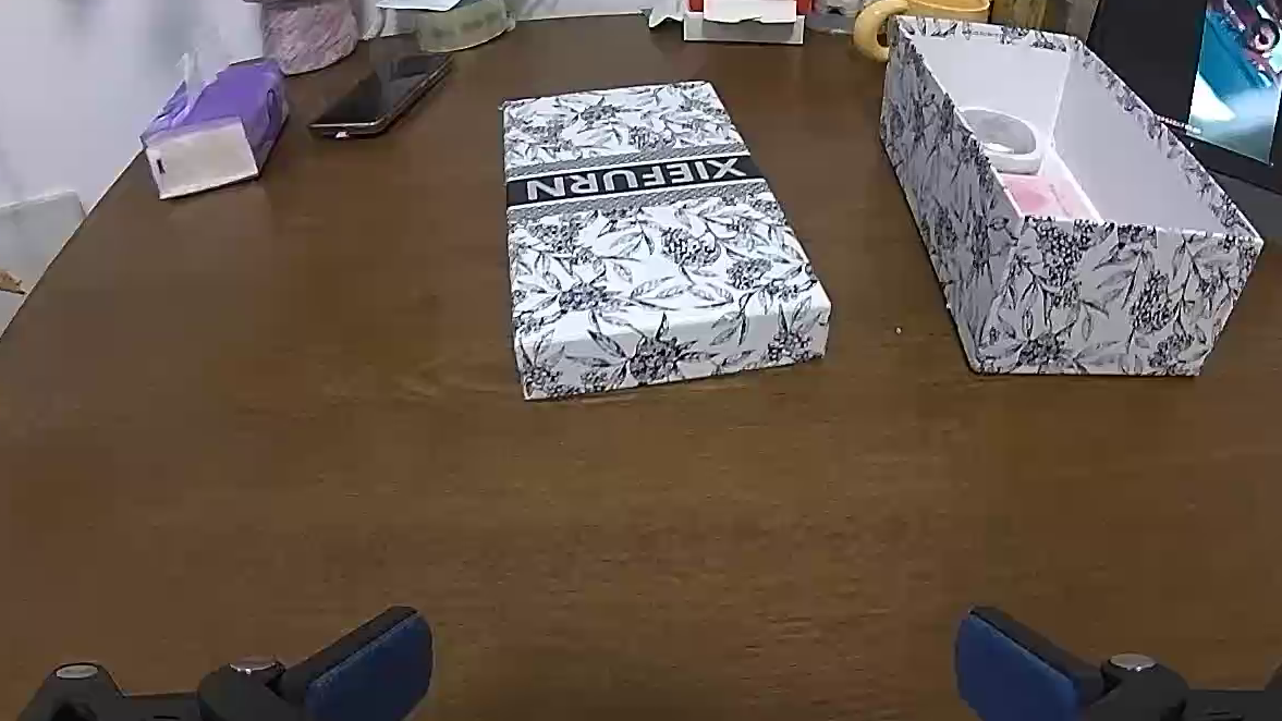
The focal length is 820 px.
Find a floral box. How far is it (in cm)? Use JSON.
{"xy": [657, 264], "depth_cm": 42.3}
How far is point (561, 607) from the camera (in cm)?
32.8
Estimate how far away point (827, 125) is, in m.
0.615
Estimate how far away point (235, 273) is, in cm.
48.9
